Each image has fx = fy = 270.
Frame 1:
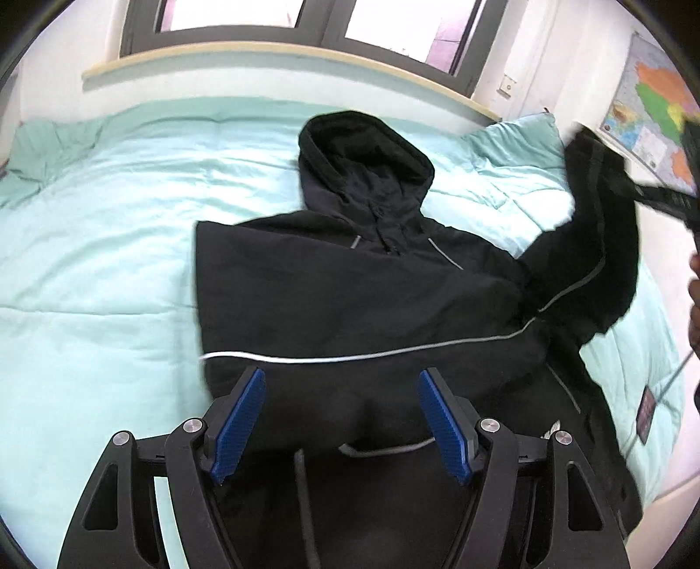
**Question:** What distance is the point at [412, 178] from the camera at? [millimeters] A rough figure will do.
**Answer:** roughly 457 mm

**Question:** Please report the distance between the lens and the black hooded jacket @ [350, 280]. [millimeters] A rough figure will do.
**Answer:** roughly 274 mm

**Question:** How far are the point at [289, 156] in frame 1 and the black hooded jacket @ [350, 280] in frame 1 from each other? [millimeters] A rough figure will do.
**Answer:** roughly 344 mm

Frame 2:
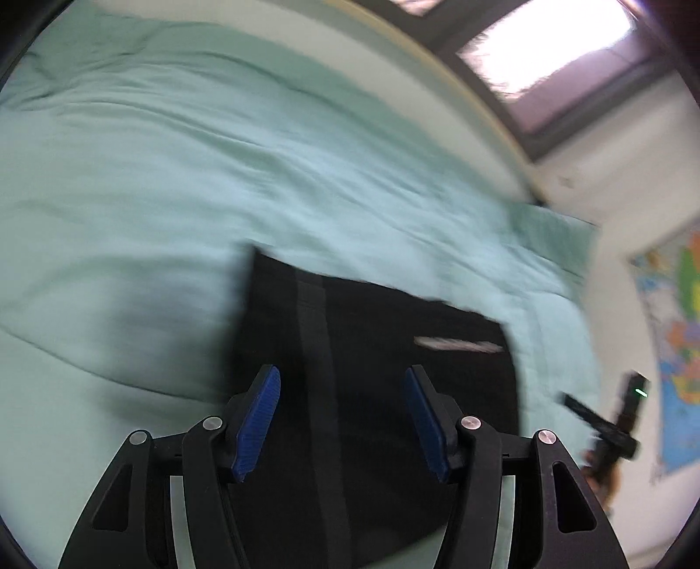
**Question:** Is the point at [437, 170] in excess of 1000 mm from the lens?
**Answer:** no

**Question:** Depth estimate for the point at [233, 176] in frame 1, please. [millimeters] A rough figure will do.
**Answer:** roughly 387 mm

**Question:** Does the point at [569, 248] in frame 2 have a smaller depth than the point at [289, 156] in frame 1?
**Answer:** no

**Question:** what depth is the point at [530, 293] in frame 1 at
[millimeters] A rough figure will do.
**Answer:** roughly 362 mm

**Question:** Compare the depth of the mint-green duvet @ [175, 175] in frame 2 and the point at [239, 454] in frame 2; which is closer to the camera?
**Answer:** the point at [239, 454] in frame 2

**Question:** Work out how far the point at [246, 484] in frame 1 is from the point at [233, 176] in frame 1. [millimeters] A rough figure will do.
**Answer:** roughly 425 mm

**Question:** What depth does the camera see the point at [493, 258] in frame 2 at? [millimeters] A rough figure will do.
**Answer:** roughly 657 mm

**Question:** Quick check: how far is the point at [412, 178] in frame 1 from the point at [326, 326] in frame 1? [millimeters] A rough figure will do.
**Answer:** roughly 359 mm

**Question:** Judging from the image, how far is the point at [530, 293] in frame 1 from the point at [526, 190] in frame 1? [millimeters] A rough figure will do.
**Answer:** roughly 441 mm

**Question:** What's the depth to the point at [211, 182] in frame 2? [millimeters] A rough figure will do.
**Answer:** roughly 270 mm

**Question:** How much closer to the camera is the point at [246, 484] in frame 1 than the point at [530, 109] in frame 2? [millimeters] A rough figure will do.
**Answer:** 436 mm

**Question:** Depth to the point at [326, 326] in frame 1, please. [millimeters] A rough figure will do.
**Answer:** roughly 238 mm

